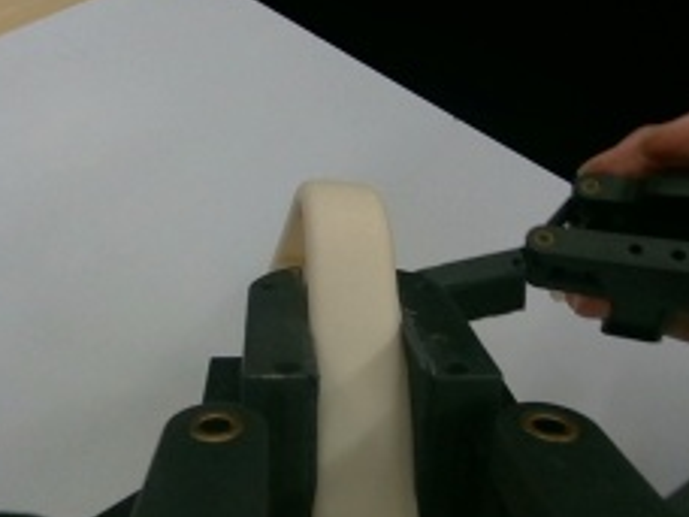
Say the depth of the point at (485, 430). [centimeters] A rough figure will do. approximately 8 cm
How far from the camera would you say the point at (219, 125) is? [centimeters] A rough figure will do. approximately 40 cm
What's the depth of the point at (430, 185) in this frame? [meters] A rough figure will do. approximately 0.42 m
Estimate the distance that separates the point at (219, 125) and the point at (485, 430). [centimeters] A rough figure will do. approximately 35 cm
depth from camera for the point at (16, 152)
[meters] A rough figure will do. approximately 0.34 m
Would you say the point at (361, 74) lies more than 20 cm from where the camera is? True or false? true
